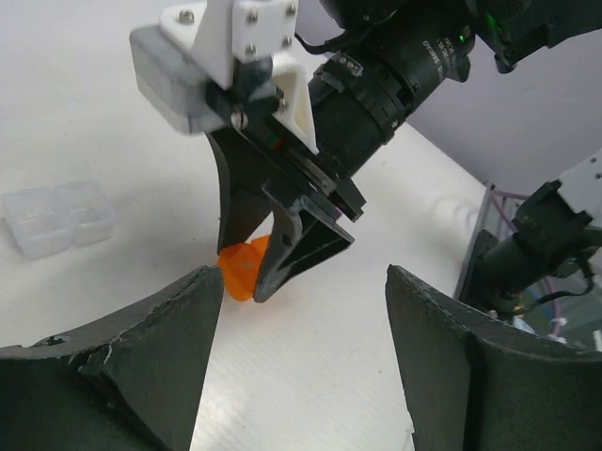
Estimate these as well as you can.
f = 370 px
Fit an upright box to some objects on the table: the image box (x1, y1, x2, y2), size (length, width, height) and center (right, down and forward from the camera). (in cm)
1. clear plastic container: [3, 188, 74, 258]; [4.1, 2.9, 2.3]; [-17.1, 0.0, 23.8] cm
2. clear plastic container: [55, 181, 117, 245]; [4.3, 2.6, 2.3]; [-15.2, -0.8, 25.9] cm

